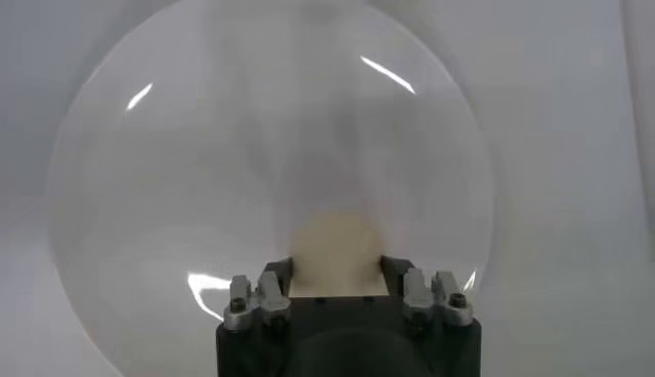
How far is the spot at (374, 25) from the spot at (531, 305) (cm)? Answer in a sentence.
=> Between the spot at (374, 25) and the spot at (531, 305), the distance is 27.0 cm.
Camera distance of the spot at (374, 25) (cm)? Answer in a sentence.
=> The z-distance from the camera to the spot at (374, 25) is 26.9 cm.
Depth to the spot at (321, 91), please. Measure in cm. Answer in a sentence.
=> The depth of the spot at (321, 91) is 27.1 cm.
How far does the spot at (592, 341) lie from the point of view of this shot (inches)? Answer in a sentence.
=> The spot at (592, 341) sits 11.7 in from the camera.
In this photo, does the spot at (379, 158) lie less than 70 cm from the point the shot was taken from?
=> yep
